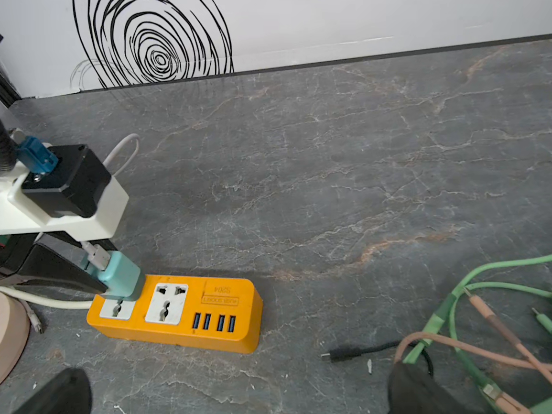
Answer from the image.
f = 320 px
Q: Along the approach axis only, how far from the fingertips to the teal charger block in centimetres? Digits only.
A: 15.5
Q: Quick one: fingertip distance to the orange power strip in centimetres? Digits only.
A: 18.7
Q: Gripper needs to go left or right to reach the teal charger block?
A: left
